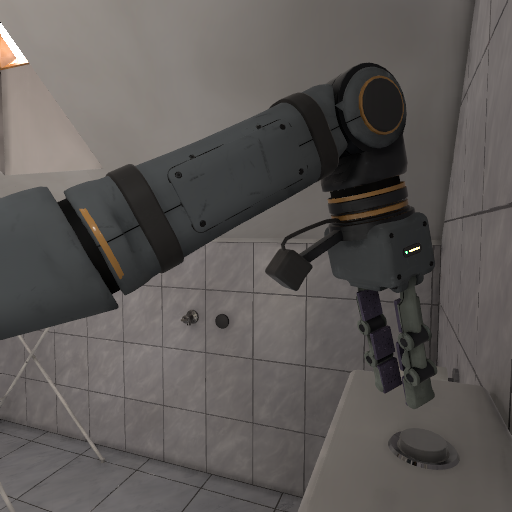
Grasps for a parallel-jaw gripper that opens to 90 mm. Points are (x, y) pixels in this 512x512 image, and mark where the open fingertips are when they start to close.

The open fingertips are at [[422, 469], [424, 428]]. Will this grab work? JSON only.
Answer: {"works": true}

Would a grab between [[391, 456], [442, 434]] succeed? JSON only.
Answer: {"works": true}

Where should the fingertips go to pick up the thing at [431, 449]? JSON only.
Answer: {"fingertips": [[387, 439], [461, 455]]}

